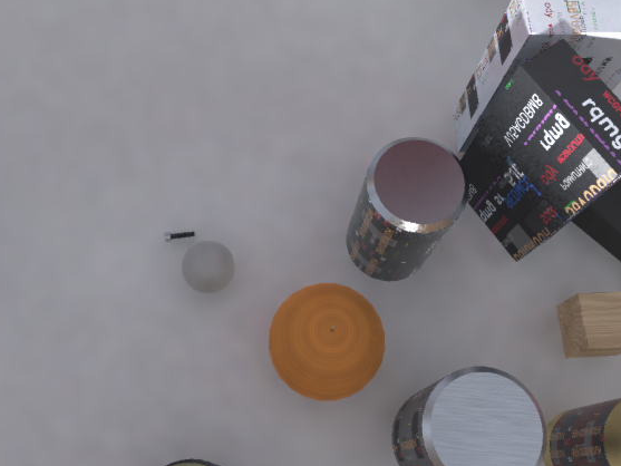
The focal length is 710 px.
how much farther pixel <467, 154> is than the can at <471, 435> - 12.5 cm
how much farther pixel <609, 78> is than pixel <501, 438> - 8.2 cm
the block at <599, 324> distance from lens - 50.8 cm
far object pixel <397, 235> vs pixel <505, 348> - pixel <505, 348>
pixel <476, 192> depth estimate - 55.4 cm
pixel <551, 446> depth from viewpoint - 49.9 cm
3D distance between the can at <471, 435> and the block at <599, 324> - 16.0 cm
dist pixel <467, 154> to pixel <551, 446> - 21.8 cm
